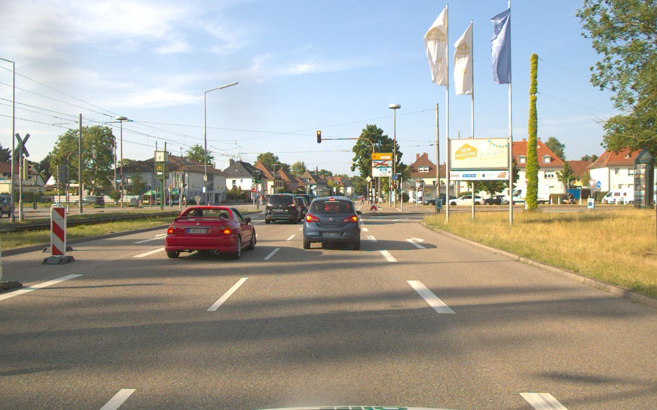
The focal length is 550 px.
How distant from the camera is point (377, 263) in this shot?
12979 millimetres

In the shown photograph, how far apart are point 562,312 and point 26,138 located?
101 feet

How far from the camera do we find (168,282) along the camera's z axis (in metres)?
9.71

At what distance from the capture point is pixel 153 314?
278 inches

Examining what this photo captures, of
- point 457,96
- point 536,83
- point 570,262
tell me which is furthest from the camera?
point 536,83

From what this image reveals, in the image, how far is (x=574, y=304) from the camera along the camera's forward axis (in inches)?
323

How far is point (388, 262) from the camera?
1326cm

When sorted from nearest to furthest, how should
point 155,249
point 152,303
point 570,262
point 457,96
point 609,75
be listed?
1. point 152,303
2. point 570,262
3. point 155,249
4. point 609,75
5. point 457,96

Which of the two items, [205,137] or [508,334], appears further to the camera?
[205,137]

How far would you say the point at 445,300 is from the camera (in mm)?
8392

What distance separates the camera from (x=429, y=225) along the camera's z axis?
1147 inches

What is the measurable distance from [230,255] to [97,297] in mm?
4589

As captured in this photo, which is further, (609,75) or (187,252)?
(609,75)

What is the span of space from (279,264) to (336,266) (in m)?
1.30

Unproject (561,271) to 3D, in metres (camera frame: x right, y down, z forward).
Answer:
(4.81, 1.41, 11.67)

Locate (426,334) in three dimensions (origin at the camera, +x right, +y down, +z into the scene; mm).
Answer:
(1054, 1449, 6299)

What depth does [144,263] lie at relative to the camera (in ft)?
40.3

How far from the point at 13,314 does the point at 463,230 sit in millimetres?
18901

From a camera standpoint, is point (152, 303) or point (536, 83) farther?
point (536, 83)

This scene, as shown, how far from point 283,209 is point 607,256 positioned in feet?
61.8

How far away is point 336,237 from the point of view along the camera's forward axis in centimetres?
1558

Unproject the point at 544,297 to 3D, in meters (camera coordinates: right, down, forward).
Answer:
(3.35, 1.45, 8.81)

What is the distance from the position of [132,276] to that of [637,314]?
8429 mm
